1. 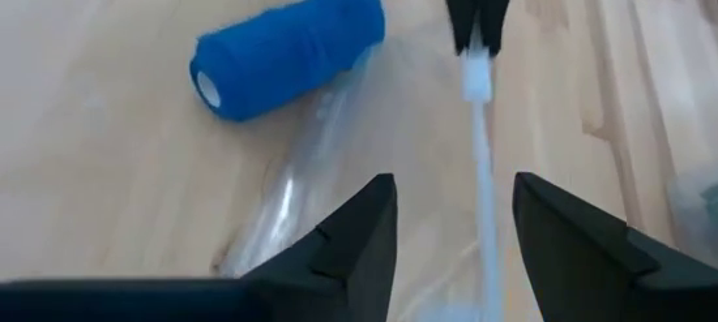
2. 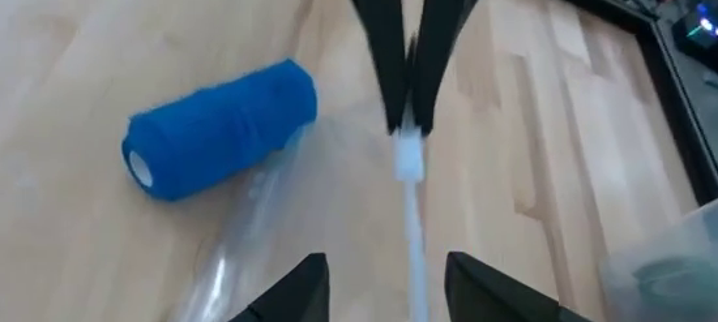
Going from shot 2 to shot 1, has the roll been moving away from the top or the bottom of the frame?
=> the bottom
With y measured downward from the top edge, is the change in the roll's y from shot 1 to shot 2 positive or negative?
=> positive
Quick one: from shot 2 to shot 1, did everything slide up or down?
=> up
